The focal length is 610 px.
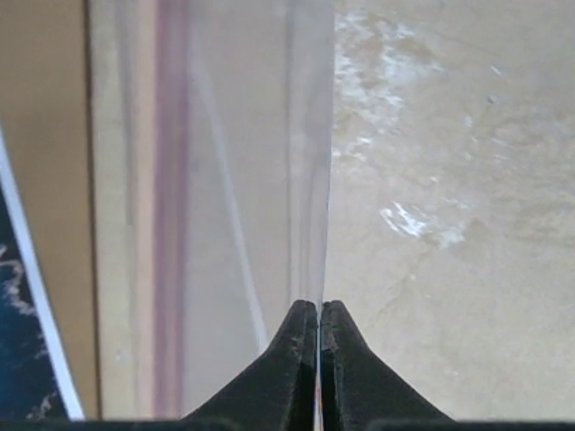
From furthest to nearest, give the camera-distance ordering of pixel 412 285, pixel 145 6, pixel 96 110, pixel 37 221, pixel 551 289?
pixel 37 221
pixel 96 110
pixel 145 6
pixel 412 285
pixel 551 289

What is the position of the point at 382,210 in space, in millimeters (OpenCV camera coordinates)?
(49, -2, 315)

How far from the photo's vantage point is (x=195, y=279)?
0.389 m

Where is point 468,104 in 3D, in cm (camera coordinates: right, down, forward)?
(8.5, -5.2, 28.6)

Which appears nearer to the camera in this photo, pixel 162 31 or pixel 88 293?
pixel 162 31

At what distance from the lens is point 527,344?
277 millimetres

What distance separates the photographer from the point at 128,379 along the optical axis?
431 millimetres

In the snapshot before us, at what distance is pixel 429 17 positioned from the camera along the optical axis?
29.4 cm

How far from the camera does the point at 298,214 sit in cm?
33.2

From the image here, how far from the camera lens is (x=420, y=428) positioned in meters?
0.033

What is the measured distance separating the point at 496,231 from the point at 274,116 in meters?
0.138

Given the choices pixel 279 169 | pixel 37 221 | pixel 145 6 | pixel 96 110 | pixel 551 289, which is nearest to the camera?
pixel 551 289

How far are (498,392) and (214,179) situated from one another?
201 millimetres

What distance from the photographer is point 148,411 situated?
1.323 ft

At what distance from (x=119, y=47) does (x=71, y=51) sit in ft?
0.144

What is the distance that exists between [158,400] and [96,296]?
88 millimetres

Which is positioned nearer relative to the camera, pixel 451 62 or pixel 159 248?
pixel 451 62

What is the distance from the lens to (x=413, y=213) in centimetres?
30.5

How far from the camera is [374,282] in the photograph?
32.0cm

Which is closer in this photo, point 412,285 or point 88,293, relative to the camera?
point 412,285

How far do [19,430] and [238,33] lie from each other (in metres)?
0.343

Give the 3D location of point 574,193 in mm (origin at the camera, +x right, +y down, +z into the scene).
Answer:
(126, -10, 262)

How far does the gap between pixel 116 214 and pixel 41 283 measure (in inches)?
3.84
